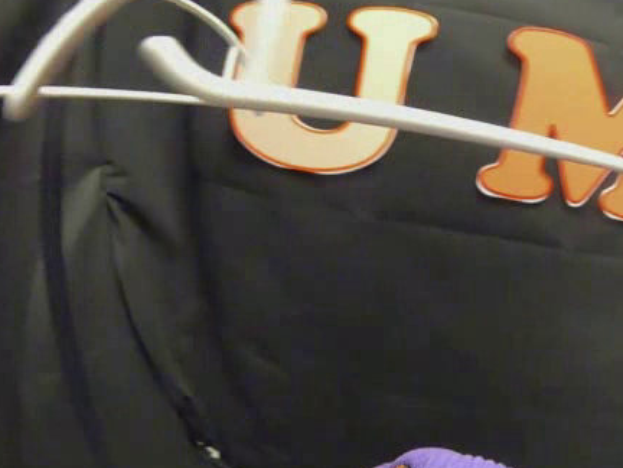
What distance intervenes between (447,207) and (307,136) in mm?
261

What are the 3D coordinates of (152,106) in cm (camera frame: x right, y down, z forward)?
(-30.8, -26.4, 80.1)

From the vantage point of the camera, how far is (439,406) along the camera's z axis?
2.681ft

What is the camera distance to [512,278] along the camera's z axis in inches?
27.79

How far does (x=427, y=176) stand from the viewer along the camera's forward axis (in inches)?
27.80

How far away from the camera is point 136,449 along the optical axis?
2.771ft

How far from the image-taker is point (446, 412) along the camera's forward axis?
32.12 inches

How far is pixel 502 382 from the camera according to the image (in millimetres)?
763

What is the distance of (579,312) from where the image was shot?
685 millimetres

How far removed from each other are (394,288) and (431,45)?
1.512ft

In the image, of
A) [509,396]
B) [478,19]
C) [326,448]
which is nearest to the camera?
[478,19]

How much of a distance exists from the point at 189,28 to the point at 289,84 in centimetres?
24.8

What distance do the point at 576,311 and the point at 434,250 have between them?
280mm

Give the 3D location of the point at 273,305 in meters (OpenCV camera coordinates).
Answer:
(-0.077, 0.154, 0.883)

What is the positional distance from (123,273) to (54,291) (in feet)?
0.518

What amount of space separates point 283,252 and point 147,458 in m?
0.610

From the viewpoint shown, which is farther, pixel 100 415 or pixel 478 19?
pixel 100 415

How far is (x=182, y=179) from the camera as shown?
87.2 centimetres

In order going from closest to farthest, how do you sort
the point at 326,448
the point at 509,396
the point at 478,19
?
the point at 478,19, the point at 509,396, the point at 326,448

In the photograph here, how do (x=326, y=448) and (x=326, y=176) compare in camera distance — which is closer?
(x=326, y=176)

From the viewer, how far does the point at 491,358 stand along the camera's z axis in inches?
29.80

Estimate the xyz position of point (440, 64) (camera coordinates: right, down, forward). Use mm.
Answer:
(184, -298, 644)
